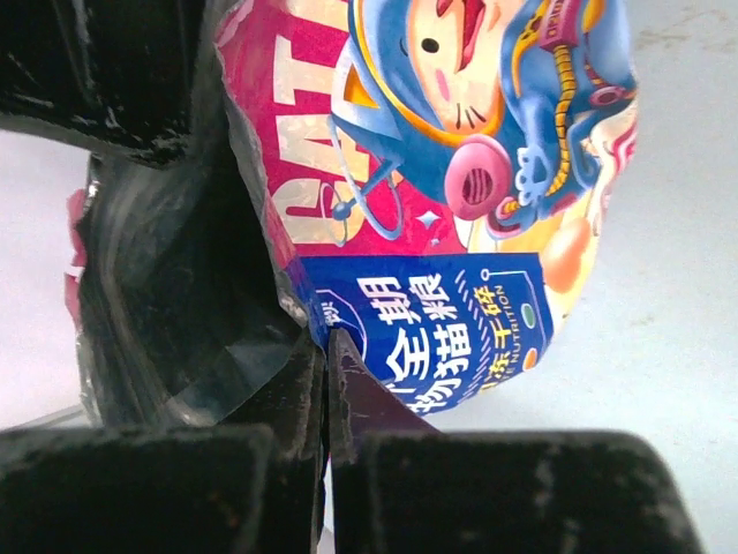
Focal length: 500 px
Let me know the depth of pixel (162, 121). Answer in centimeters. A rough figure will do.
11 cm
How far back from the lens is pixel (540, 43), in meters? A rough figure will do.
0.21 m
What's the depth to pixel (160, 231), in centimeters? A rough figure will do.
13 cm
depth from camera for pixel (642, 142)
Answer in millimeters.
312 mm
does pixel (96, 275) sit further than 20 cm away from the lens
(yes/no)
no
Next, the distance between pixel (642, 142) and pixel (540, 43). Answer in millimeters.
143 mm
